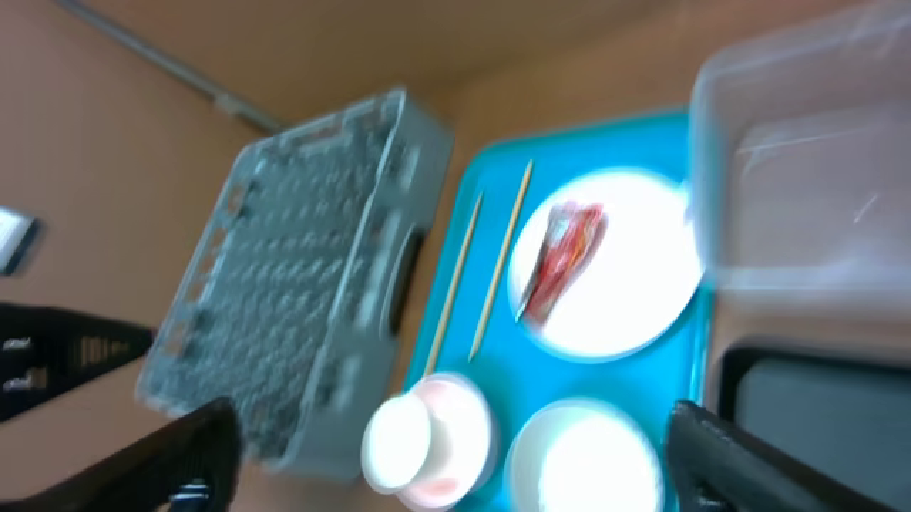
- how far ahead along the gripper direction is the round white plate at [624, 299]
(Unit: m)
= 0.293
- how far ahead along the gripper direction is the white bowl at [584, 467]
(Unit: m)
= 0.203
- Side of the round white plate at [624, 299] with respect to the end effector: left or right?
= right
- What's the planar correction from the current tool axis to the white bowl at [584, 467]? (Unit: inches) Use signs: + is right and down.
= 4.3, 9.8
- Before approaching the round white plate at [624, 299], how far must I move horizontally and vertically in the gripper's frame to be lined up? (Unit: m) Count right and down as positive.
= 0.155, 0.140
